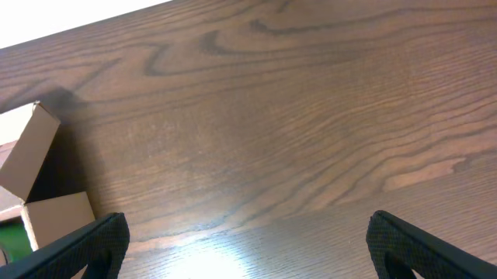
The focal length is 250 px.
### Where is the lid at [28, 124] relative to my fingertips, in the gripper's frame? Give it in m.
left: 0.268 m, down: 0.040 m, forward: 0.210 m

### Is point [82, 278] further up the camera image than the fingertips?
no

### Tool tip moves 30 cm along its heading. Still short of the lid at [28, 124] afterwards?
no

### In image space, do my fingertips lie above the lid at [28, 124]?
no

